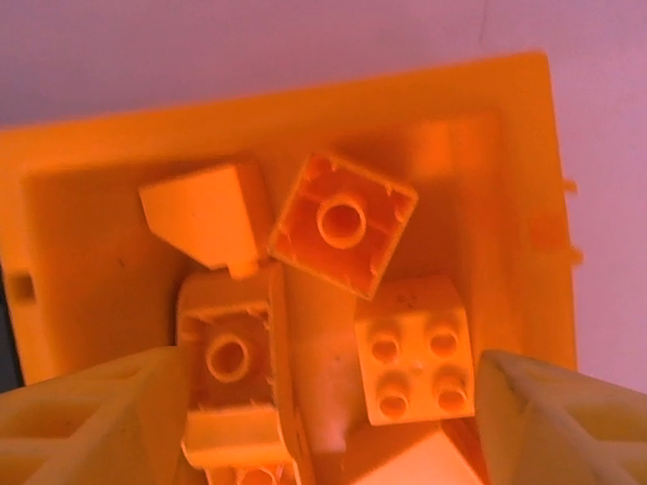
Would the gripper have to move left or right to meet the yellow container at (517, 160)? Right
